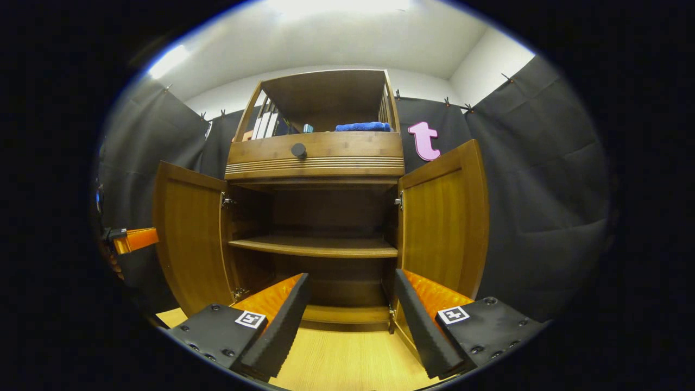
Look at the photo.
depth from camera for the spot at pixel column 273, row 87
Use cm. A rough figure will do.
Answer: It's 64 centimeters away.
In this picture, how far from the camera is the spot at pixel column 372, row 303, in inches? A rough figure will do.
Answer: Roughly 23 inches from the viewpoint.
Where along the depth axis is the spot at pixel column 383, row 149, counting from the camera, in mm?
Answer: Approximately 476 millimeters.
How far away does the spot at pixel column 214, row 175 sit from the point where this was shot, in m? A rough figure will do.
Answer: I'd estimate 0.90 meters.
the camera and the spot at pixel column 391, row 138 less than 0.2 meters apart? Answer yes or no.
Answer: no
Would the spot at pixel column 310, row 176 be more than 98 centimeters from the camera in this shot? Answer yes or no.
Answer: no
